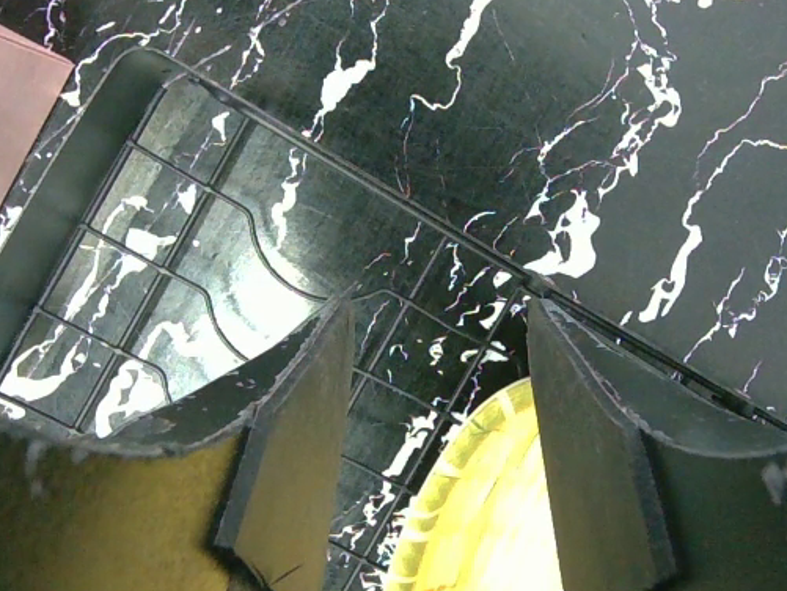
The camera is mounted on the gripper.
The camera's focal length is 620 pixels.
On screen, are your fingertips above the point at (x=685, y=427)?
yes
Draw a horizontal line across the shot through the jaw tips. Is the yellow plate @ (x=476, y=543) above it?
no
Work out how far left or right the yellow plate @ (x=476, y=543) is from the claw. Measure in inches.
right by 0.6 inches
